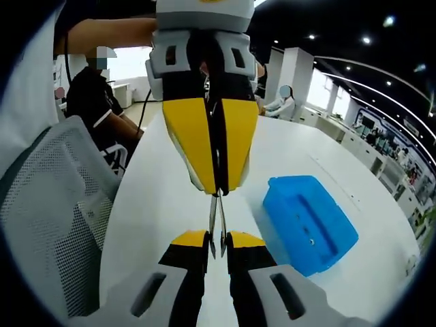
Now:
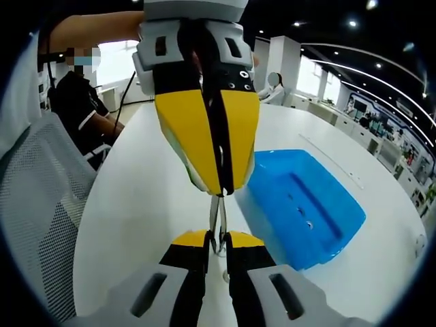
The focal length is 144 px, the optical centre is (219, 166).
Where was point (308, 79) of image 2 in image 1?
[319, 92]
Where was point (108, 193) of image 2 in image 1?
[135, 203]
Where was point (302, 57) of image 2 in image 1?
[314, 70]
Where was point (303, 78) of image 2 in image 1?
[314, 91]
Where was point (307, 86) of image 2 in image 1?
[317, 99]
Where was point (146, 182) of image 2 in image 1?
[174, 196]
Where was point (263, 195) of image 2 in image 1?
[277, 216]
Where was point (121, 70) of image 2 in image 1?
[135, 68]
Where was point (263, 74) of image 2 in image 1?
[275, 85]
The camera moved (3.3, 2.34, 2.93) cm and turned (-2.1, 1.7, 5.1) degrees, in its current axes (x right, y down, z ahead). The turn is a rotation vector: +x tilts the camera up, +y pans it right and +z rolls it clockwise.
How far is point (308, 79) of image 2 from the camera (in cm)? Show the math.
Same point in image 1: (319, 92)
Lens distortion: too large to triangulate
Estimated depth ≈ 374.3 cm
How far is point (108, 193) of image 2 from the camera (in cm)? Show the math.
Same point in image 1: (135, 203)
Lens distortion: too large to triangulate
Estimated depth ≈ 17.0 cm
